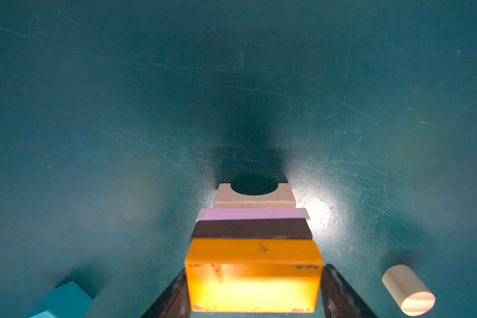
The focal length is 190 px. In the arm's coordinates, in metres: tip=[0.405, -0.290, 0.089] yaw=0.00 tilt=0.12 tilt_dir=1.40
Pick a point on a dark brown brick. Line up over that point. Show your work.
Dark brown brick: at (250, 229)
Where the gripper would land: (254, 275)
Offset right in the picture ≈ -0.002 m
Offset up in the picture ≈ 0.017 m
Picture right, in the arm's axes = (cos(yaw), sin(yaw)) = (cos(0.00), sin(0.00)) = (1.000, 0.000)
Picture up, in the arm's axes = (-sin(yaw), cos(yaw)) = (0.000, 1.000)
Move = offset right · picture right + offset up · picture up = -0.002 · (1.000, 0.000) + 0.017 · (0.000, 1.000) = (-0.002, 0.017) m
Goal = tip + move = (0.405, -0.290) + (-0.002, 0.017) = (0.403, -0.273) m
Length of the move = √((-0.002)² + 0.017²) = 0.017 m
Lined up before moving (within 0.02 m)? 0.017 < 0.02, so yes
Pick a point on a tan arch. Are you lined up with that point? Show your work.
Tan arch: at (254, 199)
Where the gripper would land: (254, 275)
Offset right in the picture ≈ 0.001 m
Offset up in the picture ≈ 0.011 m
Picture right, in the arm's axes = (cos(yaw), sin(yaw)) = (cos(0.00), sin(0.00)) = (1.000, 0.000)
Picture up, in the arm's axes = (-sin(yaw), cos(yaw)) = (0.000, 1.000)
Move = offset right · picture right + offset up · picture up = 0.001 · (1.000, 0.000) + 0.011 · (0.000, 1.000) = (0.001, 0.011) m
Goal = tip + move = (0.405, -0.290) + (0.001, 0.011) = (0.406, -0.279) m
Length of the move = √(0.001² + 0.011²) = 0.011 m
Lined up (within 0.02 m)? 0.011 < 0.02, so yes
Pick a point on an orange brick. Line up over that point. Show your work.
Orange brick: at (253, 272)
Where the gripper would land: (254, 275)
Offset right in the picture ≈ -0.001 m
Offset up in the picture ≈ 0.011 m
Picture right, in the arm's axes = (cos(yaw), sin(yaw)) = (cos(0.00), sin(0.00)) = (1.000, 0.000)
Picture up, in the arm's axes = (-sin(yaw), cos(yaw)) = (0.000, 1.000)
Move = offset right · picture right + offset up · picture up = -0.001 · (1.000, 0.000) + 0.011 · (0.000, 1.000) = (-0.001, 0.011) m
Goal = tip + move = (0.405, -0.290) + (-0.001, 0.011) = (0.404, -0.279) m
Length of the move = √((-0.001)² + 0.011²) = 0.011 m
Lined up before moving (within 0.02 m)? 0.011 < 0.02, so yes
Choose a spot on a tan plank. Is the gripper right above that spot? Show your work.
Tan plank: at (305, 214)
Where the gripper would land: (254, 275)
Offset right in the picture ≈ 0.031 m
Offset up in the picture ≈ 0.016 m
Picture right, in the arm's axes = (cos(yaw), sin(yaw)) = (cos(0.00), sin(0.00)) = (1.000, 0.000)
Picture up, in the arm's axes = (-sin(yaw), cos(yaw)) = (0.000, 1.000)
Move = offset right · picture right + offset up · picture up = 0.031 · (1.000, 0.000) + 0.016 · (0.000, 1.000) = (0.031, 0.016) m
Goal = tip + move = (0.405, -0.290) + (0.031, 0.016) = (0.436, -0.274) m
Length of the move = √(0.031² + 0.016²) = 0.035 m
Lined up (within 0.02 m)? 0.035 ≥ 0.02, so no
